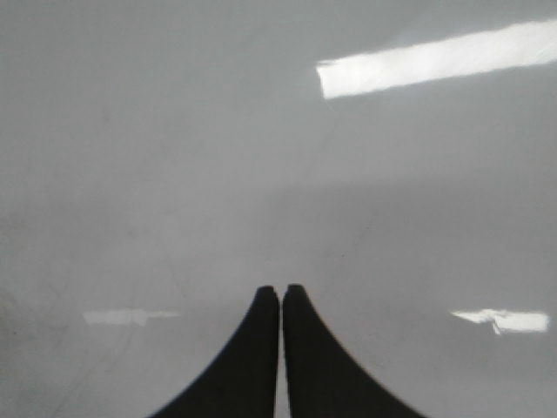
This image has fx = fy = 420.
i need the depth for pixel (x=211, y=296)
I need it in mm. 247 mm.
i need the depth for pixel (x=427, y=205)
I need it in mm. 213 mm.
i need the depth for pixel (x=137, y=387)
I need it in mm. 258 mm.
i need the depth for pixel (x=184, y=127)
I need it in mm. 265 mm.
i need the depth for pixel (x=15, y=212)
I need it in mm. 299 mm.
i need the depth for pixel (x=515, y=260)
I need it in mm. 198 mm.
